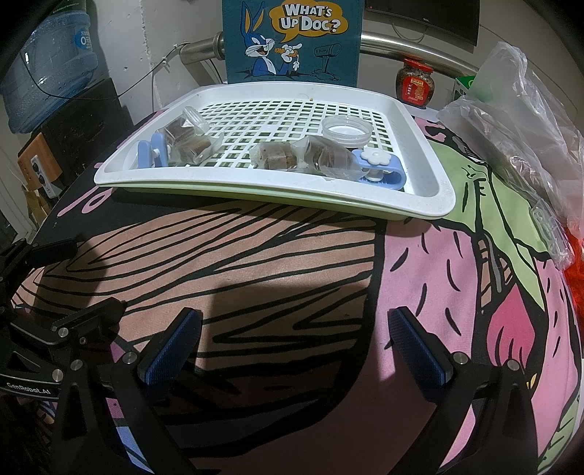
Point (349,106) has a depth from the camera of 26.8 cm.
Checking point (254,59) against point (381,345), the one with less depth is point (381,345).
The depth at point (372,326) is 10.8 cm.
From where the picture was taken, point (325,306) is about 11.6 cm away.
